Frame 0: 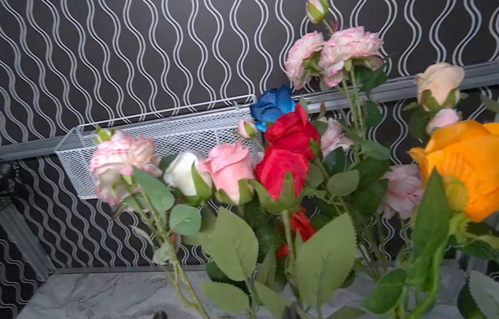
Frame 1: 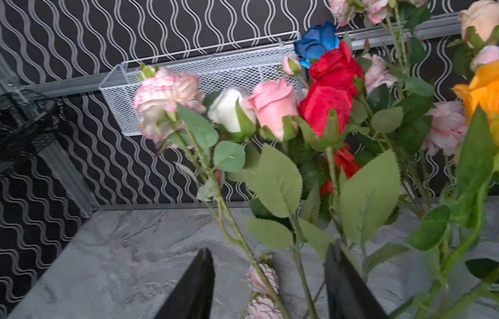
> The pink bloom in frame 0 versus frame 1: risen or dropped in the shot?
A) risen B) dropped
B)
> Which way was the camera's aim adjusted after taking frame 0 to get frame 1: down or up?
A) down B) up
A)
